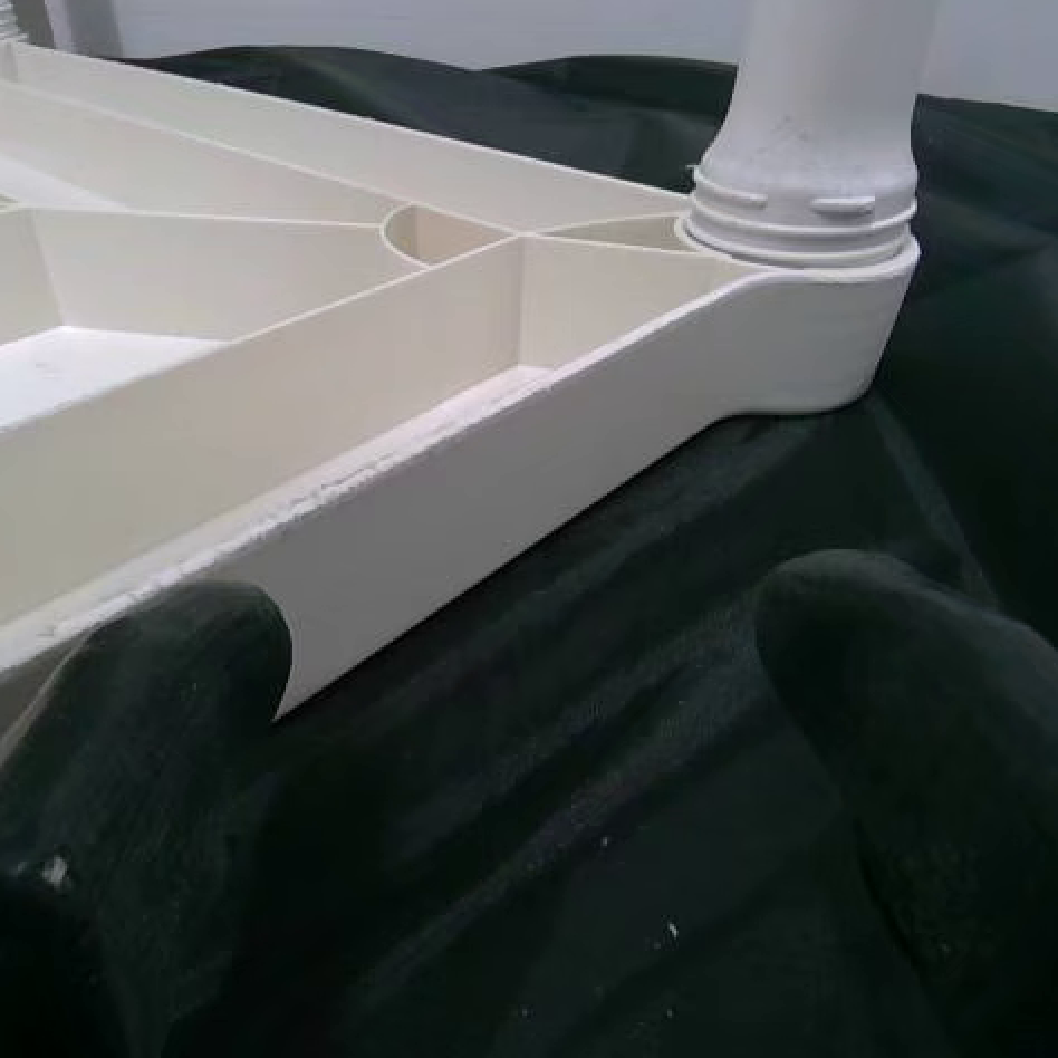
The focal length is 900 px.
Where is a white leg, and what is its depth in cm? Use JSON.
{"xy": [806, 181], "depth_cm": 17.6}
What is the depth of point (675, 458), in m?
0.182
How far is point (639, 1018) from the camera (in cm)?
9.5
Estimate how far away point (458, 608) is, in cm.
14.8
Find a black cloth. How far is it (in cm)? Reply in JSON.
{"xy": [559, 829], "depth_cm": 11.6}
